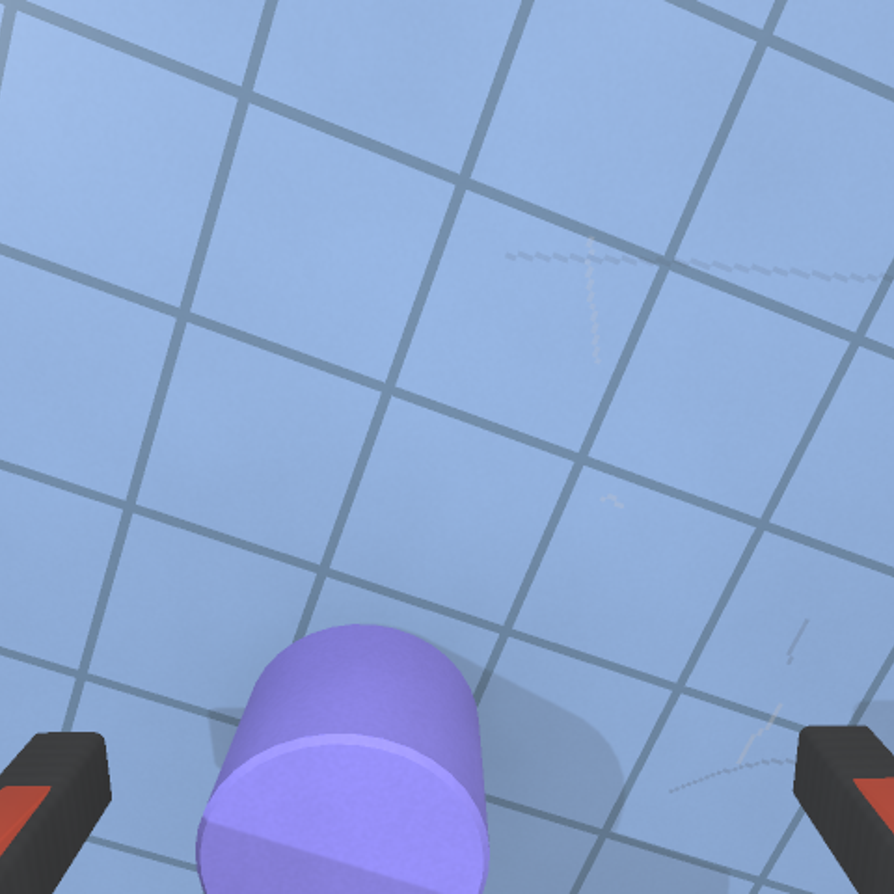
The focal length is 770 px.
Is the separation between the point at (345, 159) and the tool tip below 20 cm?
A. Yes
B. No

A

Measure the gap from the fingertips to the cylinder.
A. 1.6 cm
B. 3.2 cm

A

how much further does the gripper need to advance to be level with the point at (496, 690)

2.1 cm

In the gripper's frame, where vertically is the point at (27, 526) compared with the gripper's line of pointing?
A. 2.7 cm up
B. 2.7 cm down

A

Tell me whether the jaws would still fall short of the point at (27, 526) once pushed 3 cm along their axis.
A. No
B. Yes

A

how much to nudge the hand left or right for the point at (27, 526)
A. 6.3 cm right
B. 6.3 cm left

B

